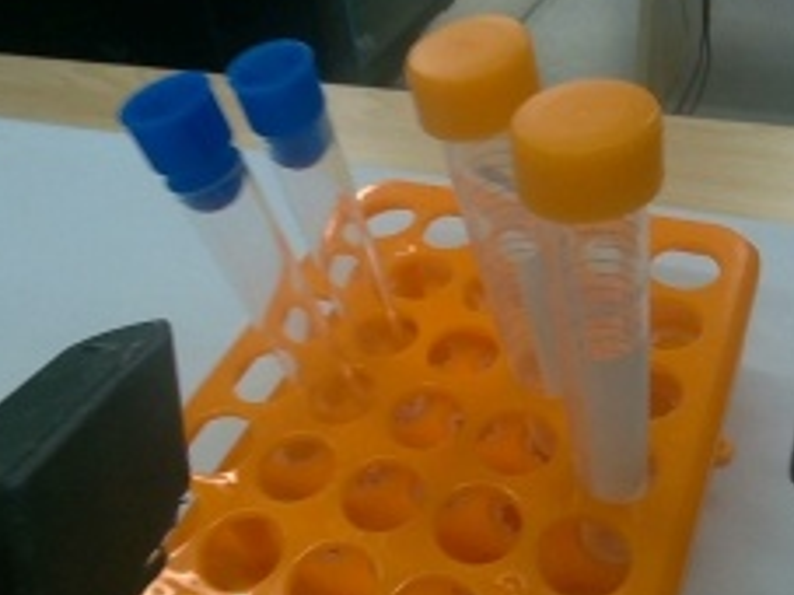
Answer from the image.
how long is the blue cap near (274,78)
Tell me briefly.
2.3 cm, roughly.

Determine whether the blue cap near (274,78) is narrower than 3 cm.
yes

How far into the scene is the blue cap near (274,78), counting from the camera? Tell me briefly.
13.6 cm or so.

